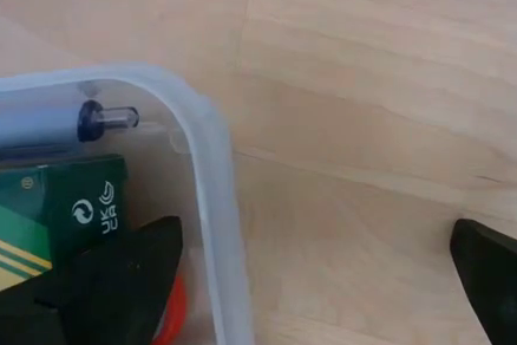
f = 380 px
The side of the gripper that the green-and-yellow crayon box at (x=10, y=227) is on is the left.
